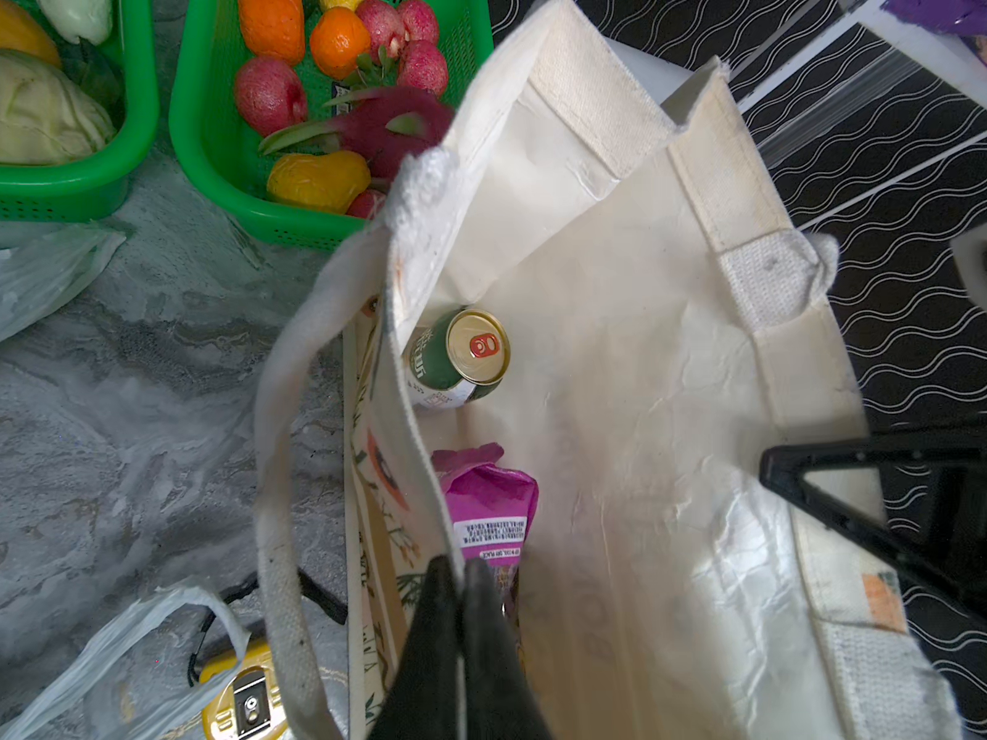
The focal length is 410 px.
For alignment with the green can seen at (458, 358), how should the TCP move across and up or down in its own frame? Left: 0.1 cm / down: 5.0 cm
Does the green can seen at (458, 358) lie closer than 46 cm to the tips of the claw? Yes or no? Yes
